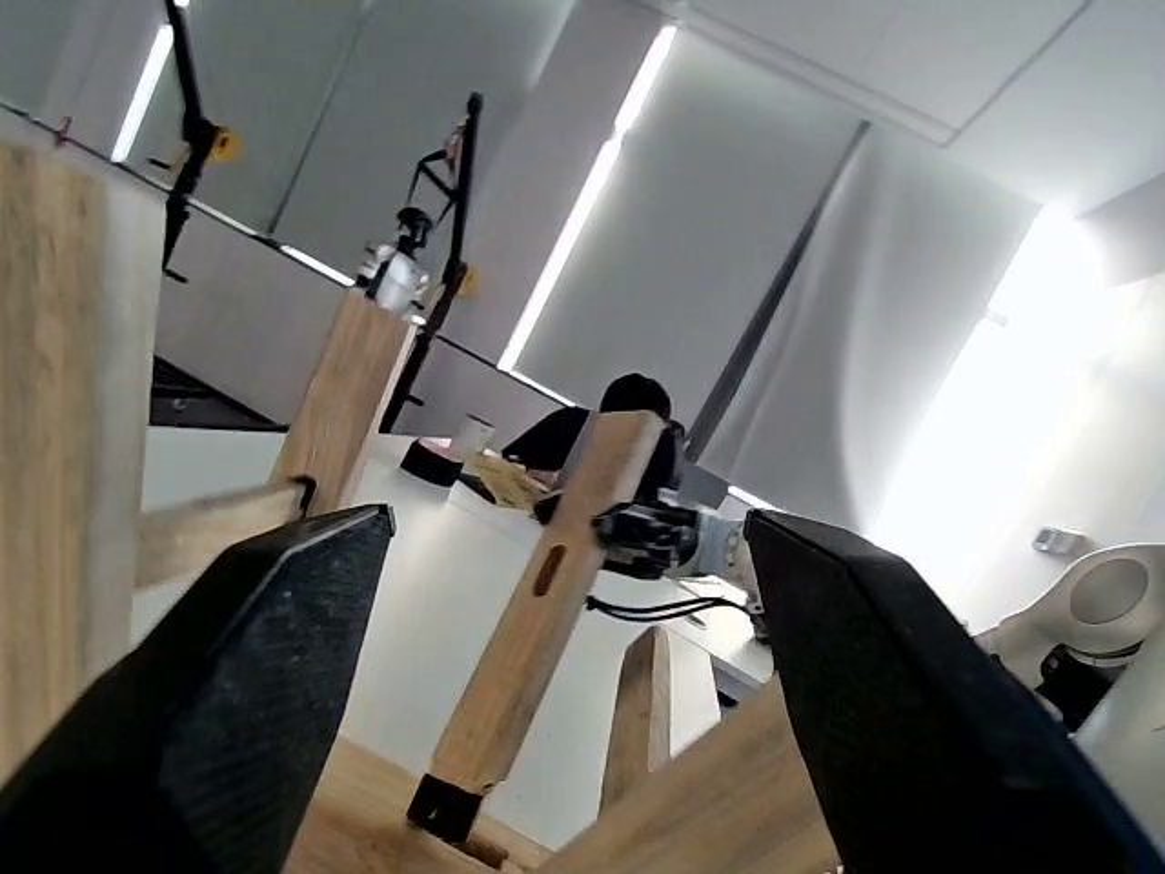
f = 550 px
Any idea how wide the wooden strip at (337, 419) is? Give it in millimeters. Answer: 37
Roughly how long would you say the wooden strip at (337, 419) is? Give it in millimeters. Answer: 83
